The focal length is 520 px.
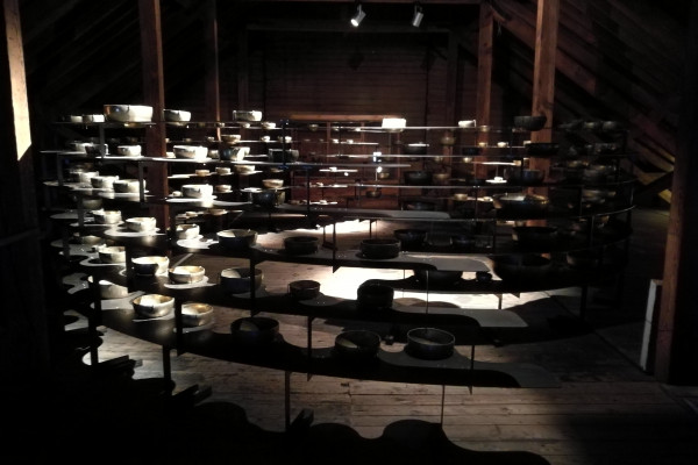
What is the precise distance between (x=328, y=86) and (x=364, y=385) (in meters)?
10.2

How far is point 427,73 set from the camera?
1282 centimetres

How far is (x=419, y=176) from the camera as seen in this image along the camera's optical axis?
443 centimetres

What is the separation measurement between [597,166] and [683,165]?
169 centimetres

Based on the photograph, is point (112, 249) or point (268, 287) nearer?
point (112, 249)

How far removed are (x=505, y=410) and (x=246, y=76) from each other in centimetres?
1063

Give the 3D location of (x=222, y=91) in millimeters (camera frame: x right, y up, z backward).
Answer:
(-3099, 3471, -12844)

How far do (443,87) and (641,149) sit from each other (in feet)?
15.2

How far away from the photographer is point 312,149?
41.4 ft

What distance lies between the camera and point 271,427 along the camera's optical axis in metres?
3.21

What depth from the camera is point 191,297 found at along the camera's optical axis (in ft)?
10.8

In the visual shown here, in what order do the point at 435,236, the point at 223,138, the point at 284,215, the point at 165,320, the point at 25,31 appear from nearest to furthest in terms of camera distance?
the point at 165,320, the point at 435,236, the point at 25,31, the point at 223,138, the point at 284,215

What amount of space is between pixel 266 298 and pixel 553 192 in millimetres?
11161

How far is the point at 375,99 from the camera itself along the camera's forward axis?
12.9 m

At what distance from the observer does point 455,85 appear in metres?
12.5

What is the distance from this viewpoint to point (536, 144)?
183 inches

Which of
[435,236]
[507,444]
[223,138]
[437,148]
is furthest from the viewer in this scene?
[437,148]

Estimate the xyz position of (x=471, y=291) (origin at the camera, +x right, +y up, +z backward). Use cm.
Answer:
(93, -45, -398)

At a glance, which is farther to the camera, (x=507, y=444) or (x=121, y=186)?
(x=121, y=186)

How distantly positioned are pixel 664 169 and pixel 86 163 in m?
11.4

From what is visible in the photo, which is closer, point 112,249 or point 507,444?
point 507,444

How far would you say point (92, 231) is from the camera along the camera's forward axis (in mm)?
3863

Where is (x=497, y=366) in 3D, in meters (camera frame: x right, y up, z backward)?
(0.84, -0.76, -2.95)
